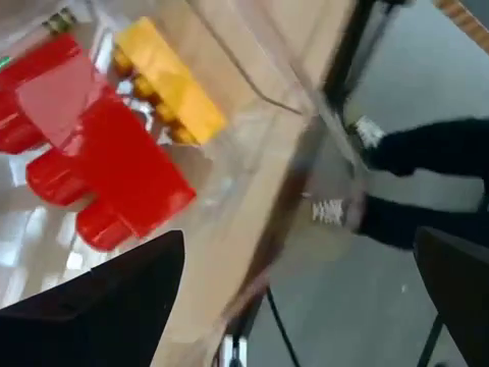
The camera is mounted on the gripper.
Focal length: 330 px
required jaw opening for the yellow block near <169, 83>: 1.2 inches
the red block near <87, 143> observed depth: 6.1 inches
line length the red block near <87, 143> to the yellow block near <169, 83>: 2.0 inches
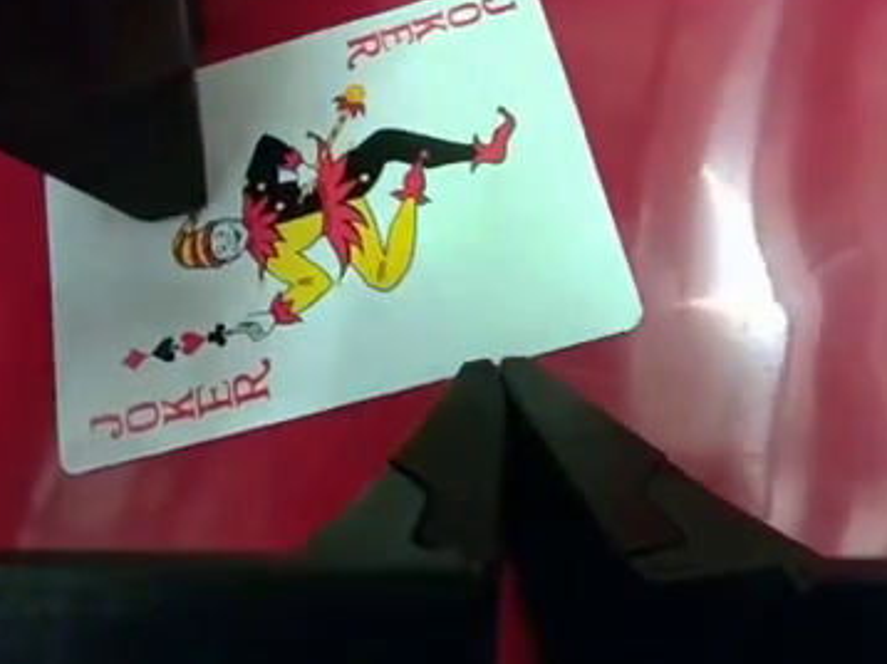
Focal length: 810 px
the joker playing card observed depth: 4.5 inches
